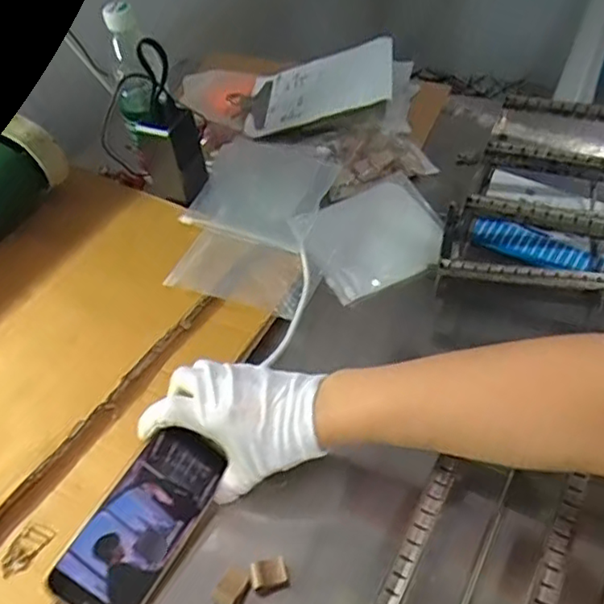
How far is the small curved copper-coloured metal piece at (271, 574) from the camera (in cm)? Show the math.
Edges: (250, 579), (287, 570)
Real size ≈ 2.9 cm
Size in pixels = sqrt((287 - 250)^2 + (579 - 570)^2) = 38 px
Focal length ≈ 630 px
Distance from the camera = focal length * real size / size in pixels = 630 * 2.9 / 38 = 48.1 cm
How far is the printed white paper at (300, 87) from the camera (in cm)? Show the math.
Edges: (227, 100), (392, 44)
Real size ≈ 24.2 cm
Size in pixels = sqrt((392 - 227)^2 + (100 - 44)^2) = 174 px
Distance from the camera = focal length * real size / size in pixels = 630 * 24.2 / 174 = 87.6 cm
